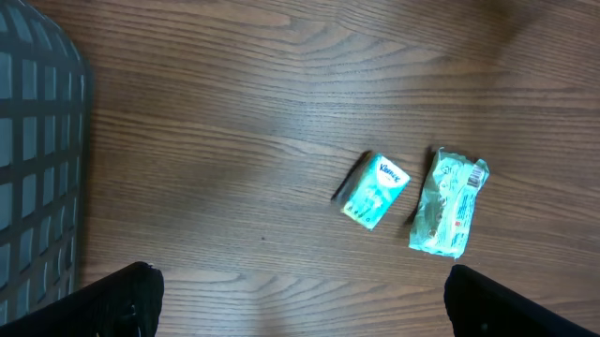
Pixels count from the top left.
<question>In 3D, how far are the fingertips from the black barcode @ [473, 182]? (in metres) Return JSON.</question>
<answer>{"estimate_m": 0.32}</answer>
